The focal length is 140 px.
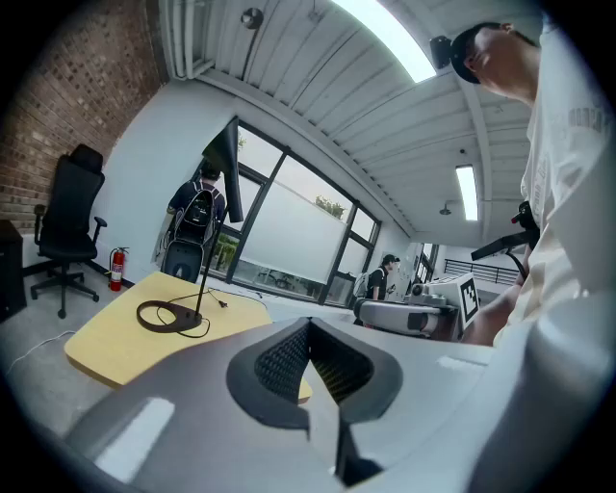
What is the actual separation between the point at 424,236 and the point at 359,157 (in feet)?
9.739

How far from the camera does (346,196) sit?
2730 millimetres

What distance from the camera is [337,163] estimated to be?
7.134 feet

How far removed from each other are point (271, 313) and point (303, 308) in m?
0.518

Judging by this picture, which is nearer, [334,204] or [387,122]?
[387,122]

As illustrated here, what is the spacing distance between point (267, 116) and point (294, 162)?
2.615 feet

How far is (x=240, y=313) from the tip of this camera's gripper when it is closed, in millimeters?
622

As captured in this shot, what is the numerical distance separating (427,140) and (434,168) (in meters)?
0.512

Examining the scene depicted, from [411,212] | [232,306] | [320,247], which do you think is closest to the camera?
[232,306]

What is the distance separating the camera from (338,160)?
208.5 centimetres

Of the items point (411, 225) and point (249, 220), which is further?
point (411, 225)

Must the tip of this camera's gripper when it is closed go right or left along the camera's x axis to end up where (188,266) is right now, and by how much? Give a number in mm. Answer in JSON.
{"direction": "left", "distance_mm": 1006}

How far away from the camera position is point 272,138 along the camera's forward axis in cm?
192.2

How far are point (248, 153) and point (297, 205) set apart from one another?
3.531 feet

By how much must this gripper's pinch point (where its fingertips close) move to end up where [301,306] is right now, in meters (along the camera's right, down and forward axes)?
(-0.106, 0.910, 2.062)

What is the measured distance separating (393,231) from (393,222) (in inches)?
8.16

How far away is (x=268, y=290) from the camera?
215.2 centimetres

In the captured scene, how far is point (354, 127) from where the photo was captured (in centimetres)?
159.5

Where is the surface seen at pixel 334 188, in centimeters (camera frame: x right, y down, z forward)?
(49.1, -106.0, 257.6)

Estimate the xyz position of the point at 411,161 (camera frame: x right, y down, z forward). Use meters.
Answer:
(1.512, -1.231, 1.690)

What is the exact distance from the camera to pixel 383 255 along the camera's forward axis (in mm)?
2991

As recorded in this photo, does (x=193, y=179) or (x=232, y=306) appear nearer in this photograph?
(x=232, y=306)

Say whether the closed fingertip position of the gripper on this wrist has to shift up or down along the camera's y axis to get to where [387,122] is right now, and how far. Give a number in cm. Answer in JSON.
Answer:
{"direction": "up", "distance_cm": 154.4}

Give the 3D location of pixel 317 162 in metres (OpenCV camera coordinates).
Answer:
(0.151, -1.375, 2.214)

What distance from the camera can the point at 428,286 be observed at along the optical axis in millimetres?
191

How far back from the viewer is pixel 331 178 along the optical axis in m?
2.504

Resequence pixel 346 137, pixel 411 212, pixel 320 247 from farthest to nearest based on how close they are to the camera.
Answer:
pixel 411 212 → pixel 320 247 → pixel 346 137
